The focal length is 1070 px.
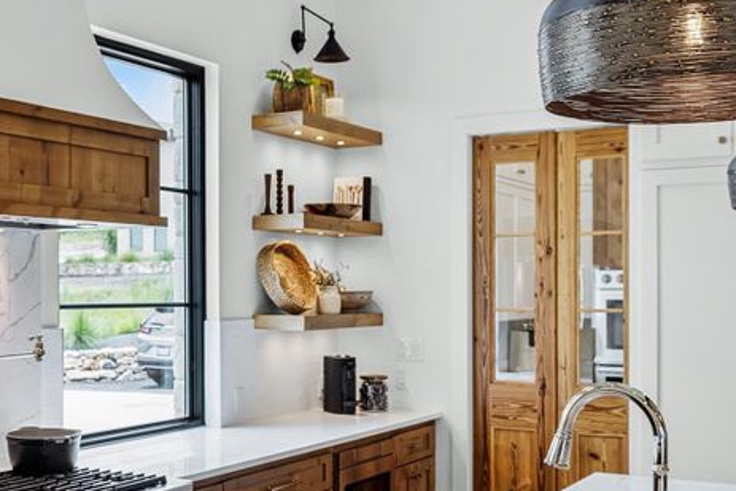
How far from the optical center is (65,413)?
3829 millimetres

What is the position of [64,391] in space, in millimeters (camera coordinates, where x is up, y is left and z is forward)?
(-532, 1105, 3780)

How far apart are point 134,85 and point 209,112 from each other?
0.43m

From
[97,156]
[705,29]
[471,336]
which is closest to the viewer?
[705,29]

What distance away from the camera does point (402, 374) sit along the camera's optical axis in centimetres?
538

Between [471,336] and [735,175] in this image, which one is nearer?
[735,175]

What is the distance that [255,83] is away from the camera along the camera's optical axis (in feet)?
15.9

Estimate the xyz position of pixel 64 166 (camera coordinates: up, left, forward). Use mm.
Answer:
(233, 882, 3048)

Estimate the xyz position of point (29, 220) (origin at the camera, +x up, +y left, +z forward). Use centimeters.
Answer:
(8, 99, 306)

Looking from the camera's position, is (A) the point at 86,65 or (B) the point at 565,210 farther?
(B) the point at 565,210

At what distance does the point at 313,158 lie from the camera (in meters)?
5.36

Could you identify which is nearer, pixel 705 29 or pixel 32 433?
pixel 705 29

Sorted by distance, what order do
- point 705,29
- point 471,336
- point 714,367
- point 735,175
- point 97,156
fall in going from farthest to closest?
point 471,336, point 714,367, point 97,156, point 735,175, point 705,29

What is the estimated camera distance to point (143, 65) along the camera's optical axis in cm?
427

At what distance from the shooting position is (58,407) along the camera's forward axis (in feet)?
12.0

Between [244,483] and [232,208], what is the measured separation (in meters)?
1.40

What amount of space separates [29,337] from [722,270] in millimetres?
2735

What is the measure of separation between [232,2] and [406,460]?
2.21m

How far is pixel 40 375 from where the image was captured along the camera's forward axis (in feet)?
11.8

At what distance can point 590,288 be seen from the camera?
16.8 ft

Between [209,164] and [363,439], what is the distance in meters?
1.35

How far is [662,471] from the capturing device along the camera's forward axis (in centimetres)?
226

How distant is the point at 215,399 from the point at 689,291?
6.58ft
